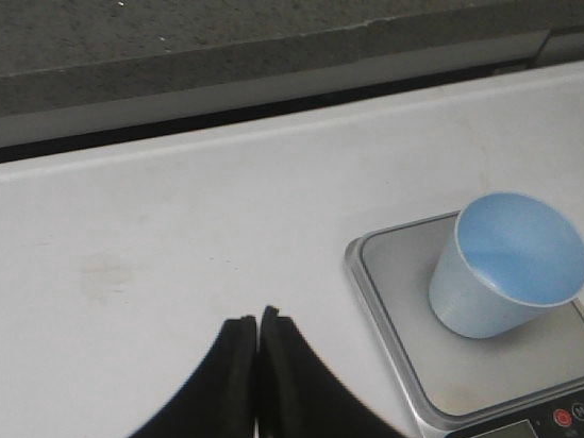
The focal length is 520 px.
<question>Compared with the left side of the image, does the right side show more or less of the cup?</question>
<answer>more</answer>
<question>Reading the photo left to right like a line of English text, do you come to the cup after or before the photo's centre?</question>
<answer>after</answer>
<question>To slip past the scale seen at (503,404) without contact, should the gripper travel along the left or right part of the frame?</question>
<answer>left</answer>
